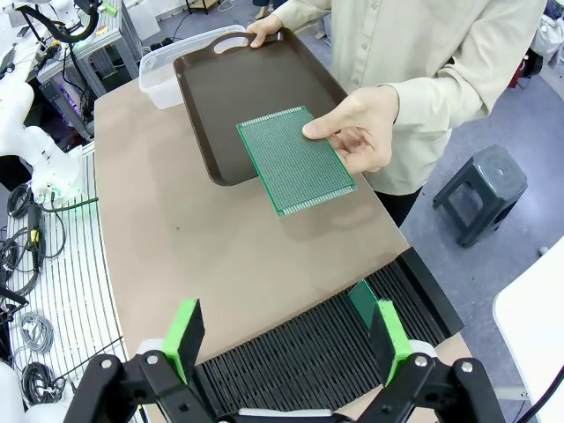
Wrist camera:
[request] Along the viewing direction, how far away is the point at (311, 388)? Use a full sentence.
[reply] In this image, the depth of the point at (311, 388) is roughly 48.0 centimeters.
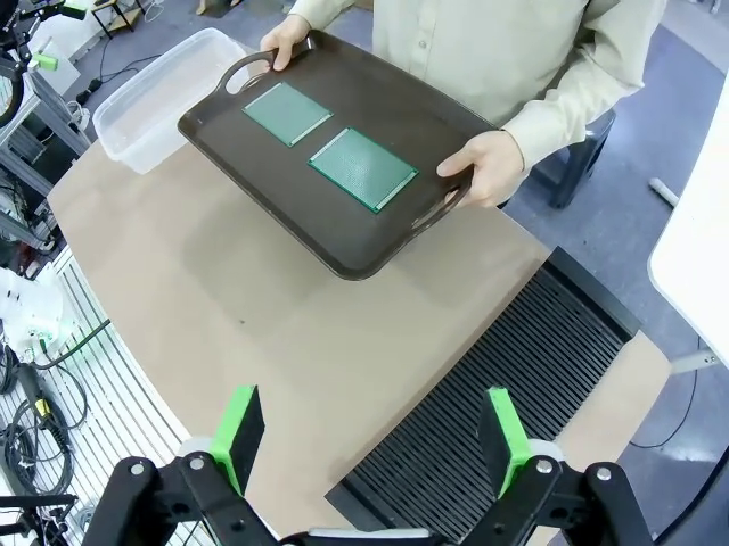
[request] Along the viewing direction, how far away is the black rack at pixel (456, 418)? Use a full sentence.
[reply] In this image, the depth of the black rack at pixel (456, 418) is roughly 52.5 centimeters.
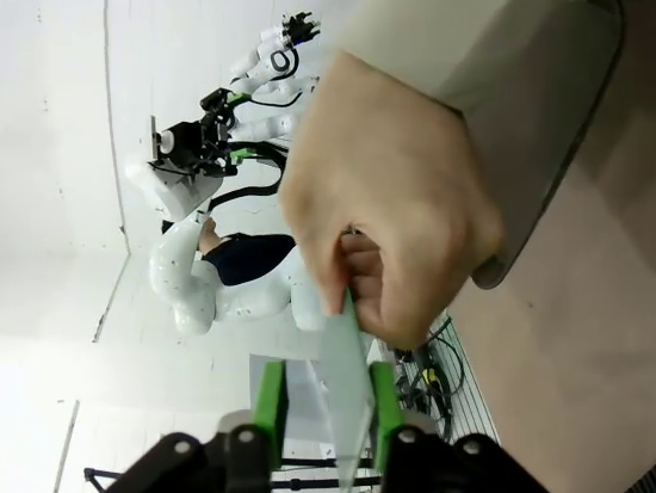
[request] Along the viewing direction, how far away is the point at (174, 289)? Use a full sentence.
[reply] In this image, the depth of the point at (174, 289) is roughly 100.1 centimeters.
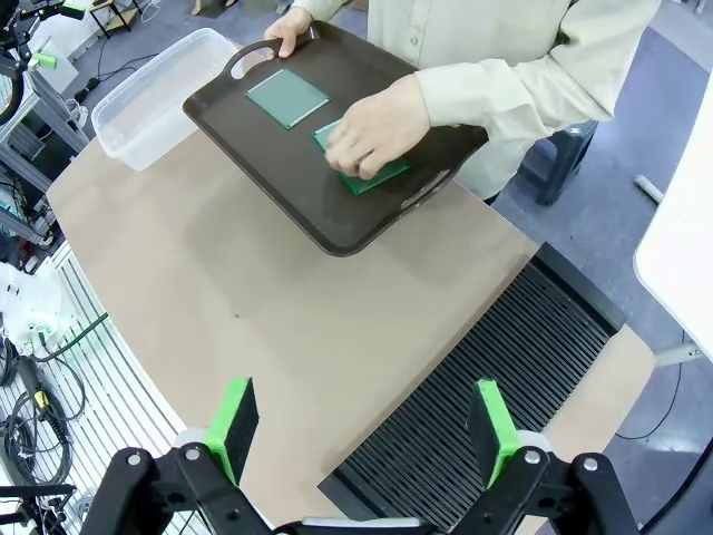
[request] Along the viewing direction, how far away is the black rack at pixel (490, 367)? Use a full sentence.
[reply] In this image, the depth of the black rack at pixel (490, 367) is roughly 53.8 centimeters.
